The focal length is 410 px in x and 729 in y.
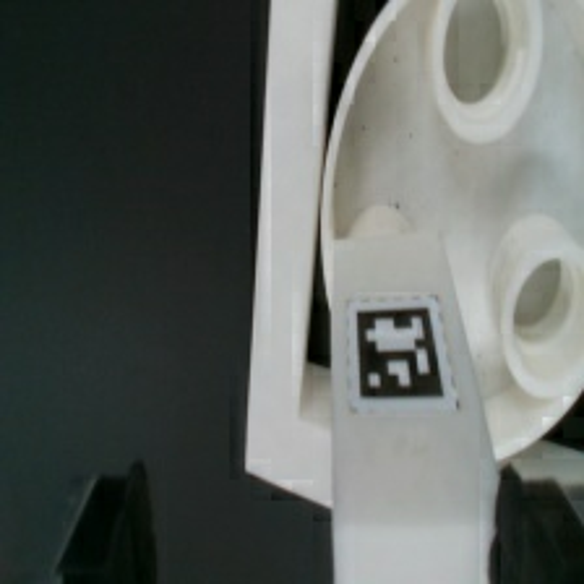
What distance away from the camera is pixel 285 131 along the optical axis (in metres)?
0.142

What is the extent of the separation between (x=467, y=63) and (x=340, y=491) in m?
0.107

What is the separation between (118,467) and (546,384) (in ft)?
0.644

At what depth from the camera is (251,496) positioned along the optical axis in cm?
20.8

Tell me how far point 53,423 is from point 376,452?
19.1 centimetres

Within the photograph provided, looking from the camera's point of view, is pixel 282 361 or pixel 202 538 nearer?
pixel 282 361

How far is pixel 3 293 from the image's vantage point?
0.204 m

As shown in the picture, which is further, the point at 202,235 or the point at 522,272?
the point at 202,235

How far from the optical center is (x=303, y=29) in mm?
135

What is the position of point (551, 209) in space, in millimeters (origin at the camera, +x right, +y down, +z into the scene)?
(95, -16, 153)

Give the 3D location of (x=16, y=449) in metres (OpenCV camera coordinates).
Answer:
(-0.151, 0.049, 0.223)

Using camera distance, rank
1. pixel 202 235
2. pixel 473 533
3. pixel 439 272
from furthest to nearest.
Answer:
pixel 202 235 → pixel 439 272 → pixel 473 533

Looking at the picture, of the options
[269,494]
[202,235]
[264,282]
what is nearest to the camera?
[264,282]

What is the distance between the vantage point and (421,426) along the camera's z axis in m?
0.094

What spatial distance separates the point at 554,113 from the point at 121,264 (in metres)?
0.181

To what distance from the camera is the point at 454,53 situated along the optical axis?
0.150 m

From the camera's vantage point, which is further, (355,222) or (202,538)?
(202,538)

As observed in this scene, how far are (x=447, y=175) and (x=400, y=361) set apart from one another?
69 mm

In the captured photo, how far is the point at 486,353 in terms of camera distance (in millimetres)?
167

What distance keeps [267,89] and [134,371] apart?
112 mm

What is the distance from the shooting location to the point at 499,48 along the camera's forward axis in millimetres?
149

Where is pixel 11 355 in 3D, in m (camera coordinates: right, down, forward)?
(-0.145, 0.020, 0.211)

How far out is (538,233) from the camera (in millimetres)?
144
